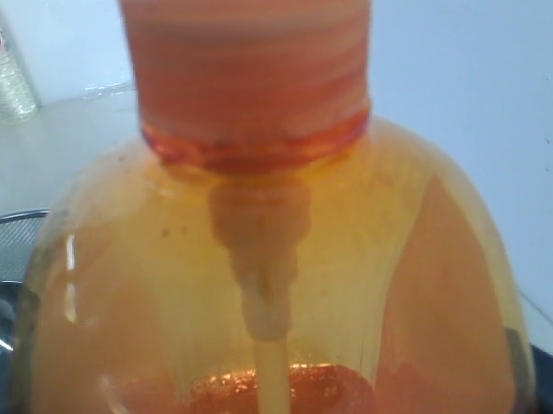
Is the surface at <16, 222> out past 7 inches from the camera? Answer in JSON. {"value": true}
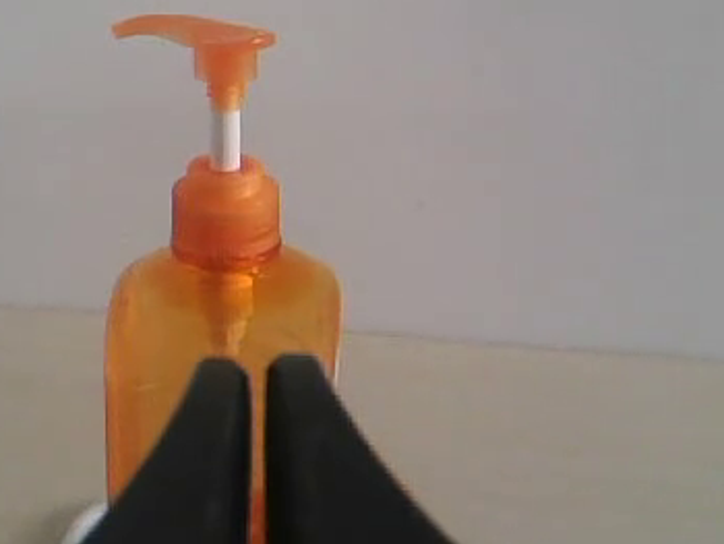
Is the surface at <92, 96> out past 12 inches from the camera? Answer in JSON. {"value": true}
